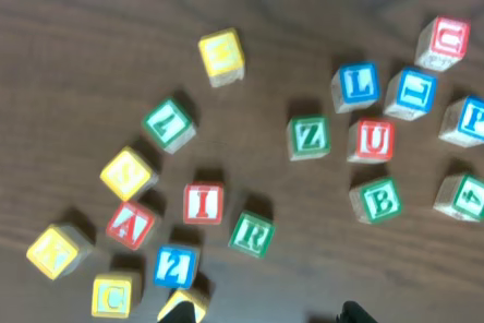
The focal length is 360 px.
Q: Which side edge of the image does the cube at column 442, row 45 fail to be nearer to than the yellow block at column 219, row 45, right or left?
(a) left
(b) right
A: (a) left
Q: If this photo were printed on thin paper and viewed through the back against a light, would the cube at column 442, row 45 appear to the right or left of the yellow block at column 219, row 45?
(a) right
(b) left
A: (b) left
